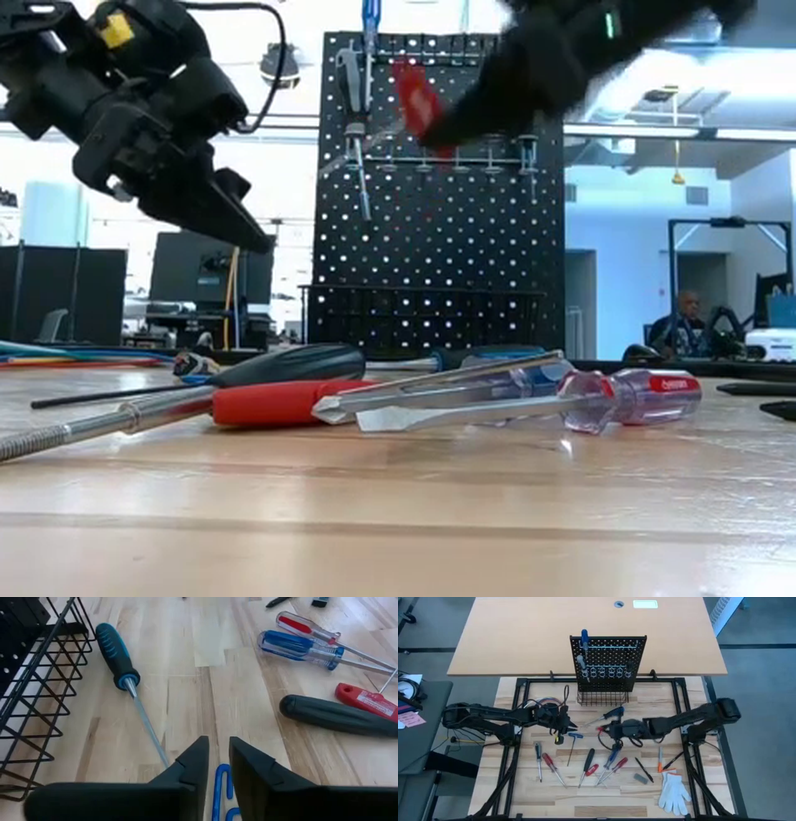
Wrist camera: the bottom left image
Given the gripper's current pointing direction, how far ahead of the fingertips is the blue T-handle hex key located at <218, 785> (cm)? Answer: Approx. 6.1 centimeters.
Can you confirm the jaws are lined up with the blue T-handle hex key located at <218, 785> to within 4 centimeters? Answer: no
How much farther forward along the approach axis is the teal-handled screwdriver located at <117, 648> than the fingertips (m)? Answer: 0.183 meters along the approach axis.
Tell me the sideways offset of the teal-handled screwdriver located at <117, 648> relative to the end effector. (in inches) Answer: My estimate is 4.8 inches to the left.
